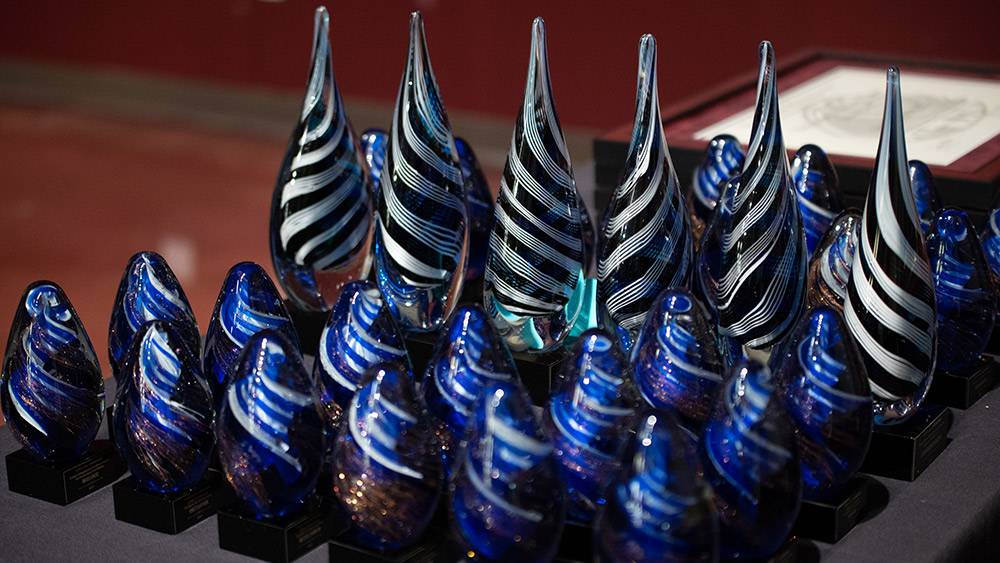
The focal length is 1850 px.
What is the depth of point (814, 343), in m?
1.237
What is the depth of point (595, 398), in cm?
121.5
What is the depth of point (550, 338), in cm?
149.6
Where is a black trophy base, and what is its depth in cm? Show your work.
Pixel: (167, 504)
Edges: (115, 508), (218, 501)
Span in the image = √((218 - 115)² + (508 - 501)²) = 103 px
Actual span ≈ 7.3 cm
Depth = focal length × actual span / span in the image = 1850 × 7.3 / 103 = 131.1 cm
